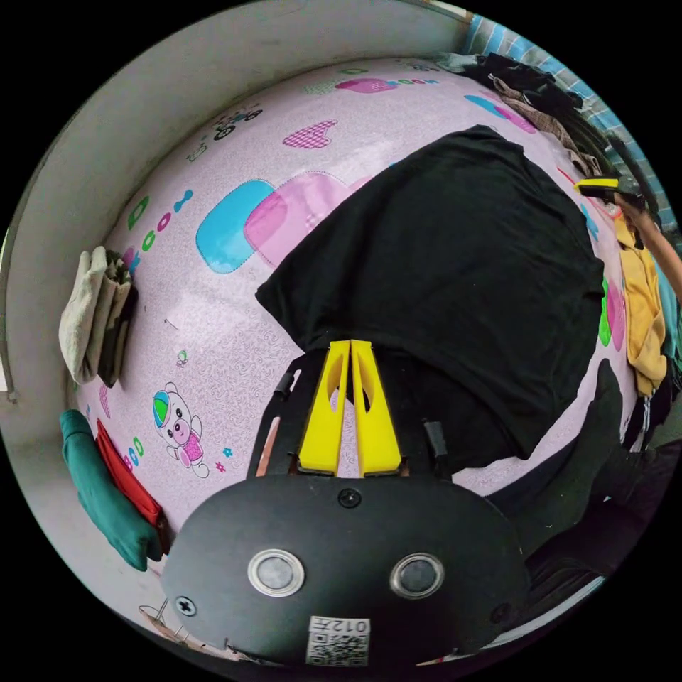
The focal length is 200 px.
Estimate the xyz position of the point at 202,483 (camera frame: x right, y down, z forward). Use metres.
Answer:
(-0.198, 0.190, 0.197)

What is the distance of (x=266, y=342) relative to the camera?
188 millimetres

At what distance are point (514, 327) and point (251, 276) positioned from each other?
10.98 inches

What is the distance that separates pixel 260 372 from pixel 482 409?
0.22 meters

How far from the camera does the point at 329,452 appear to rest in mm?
65

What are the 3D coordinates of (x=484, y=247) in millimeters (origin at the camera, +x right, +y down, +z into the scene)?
(147, -103, 162)

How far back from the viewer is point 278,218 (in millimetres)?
190

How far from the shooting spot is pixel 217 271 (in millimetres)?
197

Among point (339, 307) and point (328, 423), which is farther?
point (339, 307)

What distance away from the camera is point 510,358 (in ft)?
0.52

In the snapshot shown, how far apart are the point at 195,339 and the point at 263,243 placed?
13.6 centimetres

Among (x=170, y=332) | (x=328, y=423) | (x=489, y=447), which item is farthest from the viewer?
(x=170, y=332)

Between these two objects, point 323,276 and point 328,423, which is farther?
point 323,276

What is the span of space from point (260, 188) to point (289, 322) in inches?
7.36

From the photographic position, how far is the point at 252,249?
0.19 m

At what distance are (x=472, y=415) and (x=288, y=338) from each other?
0.19 m

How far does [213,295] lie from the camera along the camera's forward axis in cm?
19.6

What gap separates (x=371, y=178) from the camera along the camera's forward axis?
0.18 m

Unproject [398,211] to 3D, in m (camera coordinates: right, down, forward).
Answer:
(0.055, -0.138, 0.173)

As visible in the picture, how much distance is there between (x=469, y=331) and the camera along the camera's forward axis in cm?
16.5

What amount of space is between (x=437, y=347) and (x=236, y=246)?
239 mm

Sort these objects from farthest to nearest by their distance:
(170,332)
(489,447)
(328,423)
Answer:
(170,332), (489,447), (328,423)

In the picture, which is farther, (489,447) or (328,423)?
(489,447)
